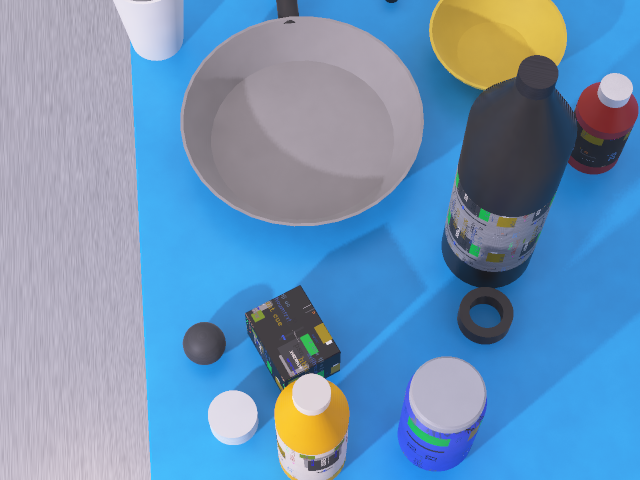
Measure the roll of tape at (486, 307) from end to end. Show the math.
Actual span ≈ 5.4 cm
Edges: (476, 342), (493, 289)
Apparent span = √((493 − 476)² + (342 − 289)²) = 56 px
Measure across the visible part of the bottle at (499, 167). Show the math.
Actual span ≈ 8.6 cm
Edges: (461, 153), (557, 189)
Apparent span = √((557 − 461)² + (189 − 153)²) = 103 px
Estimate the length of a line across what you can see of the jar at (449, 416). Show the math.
Actual span ≈ 6.4 cm
Edges: (404, 401), (479, 426)
Apparent span = √((479 − 404)² + (426 − 401)²) = 79 px
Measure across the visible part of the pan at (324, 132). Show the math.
Actual span ≈ 23.8 cm
Edges: (197, 68), (406, 173)
Apparent span = √((406 − 197)² + (173 − 68)²) = 234 px
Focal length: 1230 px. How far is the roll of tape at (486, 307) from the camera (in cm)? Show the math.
Depth = focal length × actual span / apparent span = 1230 × 5.4 / 56 = 118.6 cm
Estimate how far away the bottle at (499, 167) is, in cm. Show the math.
Depth = focal length × actual span / apparent span = 1230 × 8.6 / 103 = 102.7 cm
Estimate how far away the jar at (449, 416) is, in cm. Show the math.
Depth = focal length × actual span / apparent span = 1230 × 6.4 / 79 = 99.6 cm
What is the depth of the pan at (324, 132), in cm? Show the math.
Depth = focal length × actual span / apparent span = 1230 × 23.8 / 234 = 125.1 cm
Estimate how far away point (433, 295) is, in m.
1.176
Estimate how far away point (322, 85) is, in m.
1.272
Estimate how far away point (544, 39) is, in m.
1.282
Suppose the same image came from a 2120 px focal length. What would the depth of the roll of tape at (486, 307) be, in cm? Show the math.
Depth = focal length × actual span / apparent span = 2120 × 5.4 / 56 = 204.4 cm
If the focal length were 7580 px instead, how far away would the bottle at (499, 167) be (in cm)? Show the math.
Depth = focal length × actual span / apparent span = 7580 × 8.6 / 103 = 632.9 cm
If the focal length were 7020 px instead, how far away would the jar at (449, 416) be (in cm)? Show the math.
Depth = focal length × actual span / apparent span = 7020 × 6.4 / 79 = 568.7 cm
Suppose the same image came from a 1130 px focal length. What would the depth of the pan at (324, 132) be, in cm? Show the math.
Depth = focal length × actual span / apparent span = 1130 × 23.8 / 234 = 114.9 cm
